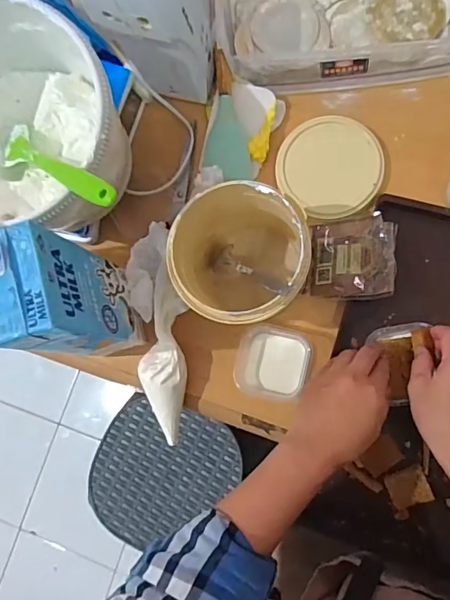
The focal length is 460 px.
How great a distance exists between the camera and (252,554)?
0.338 meters

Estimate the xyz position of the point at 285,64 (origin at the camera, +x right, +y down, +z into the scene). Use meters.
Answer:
(0.071, -0.269, 0.532)

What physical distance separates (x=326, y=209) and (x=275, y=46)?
0.196 m

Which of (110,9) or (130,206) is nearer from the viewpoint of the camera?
(110,9)

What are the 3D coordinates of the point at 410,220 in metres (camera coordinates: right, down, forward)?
(0.211, -0.090, 0.507)

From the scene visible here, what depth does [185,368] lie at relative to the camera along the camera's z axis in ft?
1.721

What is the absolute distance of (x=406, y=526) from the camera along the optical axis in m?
0.468

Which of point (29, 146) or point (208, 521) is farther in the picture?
point (29, 146)

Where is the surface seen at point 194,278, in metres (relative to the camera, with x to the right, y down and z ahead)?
(-0.029, -0.022, 0.482)

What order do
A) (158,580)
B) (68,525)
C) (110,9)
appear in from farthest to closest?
1. (68,525)
2. (110,9)
3. (158,580)

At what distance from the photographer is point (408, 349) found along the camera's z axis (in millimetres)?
458

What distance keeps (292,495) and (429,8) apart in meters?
0.541

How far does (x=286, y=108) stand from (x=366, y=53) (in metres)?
0.107

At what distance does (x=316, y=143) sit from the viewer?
55.1 cm

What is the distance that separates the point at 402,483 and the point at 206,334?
0.269m

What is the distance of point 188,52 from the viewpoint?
50.5 centimetres

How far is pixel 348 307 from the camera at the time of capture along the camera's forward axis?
0.502 metres

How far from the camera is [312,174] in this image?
21.37 inches

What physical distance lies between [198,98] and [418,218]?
1.002ft

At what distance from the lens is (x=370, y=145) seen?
0.533m

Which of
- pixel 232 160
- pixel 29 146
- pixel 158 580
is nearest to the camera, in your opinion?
pixel 158 580

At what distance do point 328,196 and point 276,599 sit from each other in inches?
15.90

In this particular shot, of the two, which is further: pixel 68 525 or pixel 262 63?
pixel 68 525
